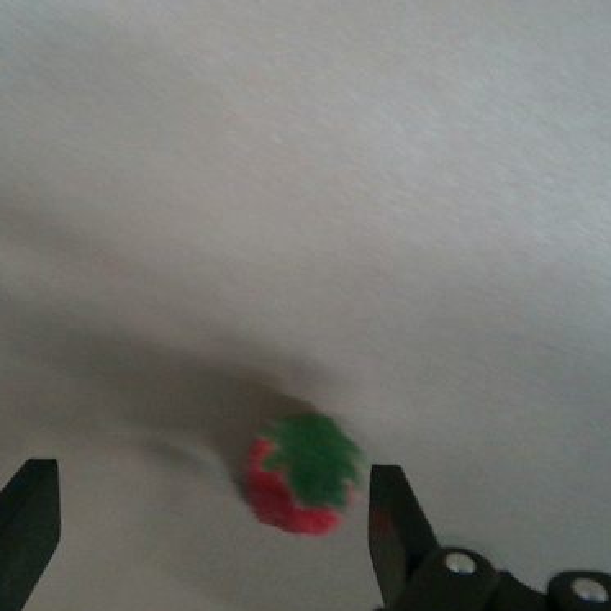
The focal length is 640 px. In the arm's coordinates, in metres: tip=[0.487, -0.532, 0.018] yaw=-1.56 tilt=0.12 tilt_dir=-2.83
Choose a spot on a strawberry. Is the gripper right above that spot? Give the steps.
Strawberry: pixel (305, 466)
Going straight down, the gripper lands at: (216, 464)
Error right in the image ≈ 0.024 m
Error up in the image ≈ 0.010 m
Image right, in the arm's axes = (cos(yaw), sin(yaw)) = (cos(-1.56), sin(-1.56)) = (0.011, -1.000)
Image up, in the arm's axes = (-sin(yaw), cos(yaw)) = (1.000, 0.011)
Move = error right × image right + error up × image up = 0.024 × (0.011, -1.000) + 0.010 × (1.000, 0.011) = (0.010, -0.024) m
Target = tip + move = (0.487, -0.532) + (0.010, -0.024) = (0.497, -0.556) m
Length of the move = √(0.010² + (-0.024)²) = 0.026 m
Lined up (within 0.02 m)? 0.026 ≥ 0.02, so no
